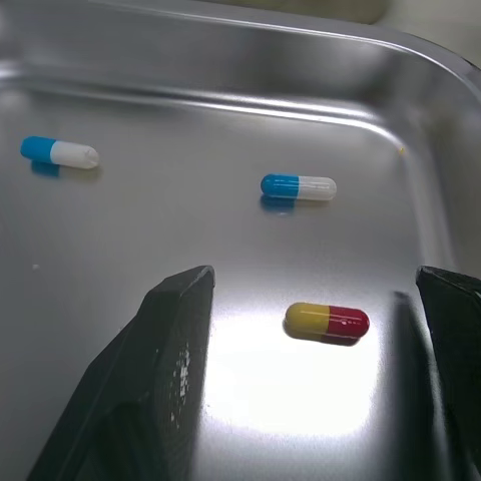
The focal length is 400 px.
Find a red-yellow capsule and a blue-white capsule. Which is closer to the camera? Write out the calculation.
Red-yellow capsule: at (304, 318), depth: about 9.8 cm
Blue-white capsule: at (284, 185), depth: about 11.9 cm
Comparison: 9.8 < 11.9
Answer: red-yellow capsule
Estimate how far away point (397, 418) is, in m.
0.092
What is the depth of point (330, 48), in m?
0.139
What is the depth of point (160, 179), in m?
0.126
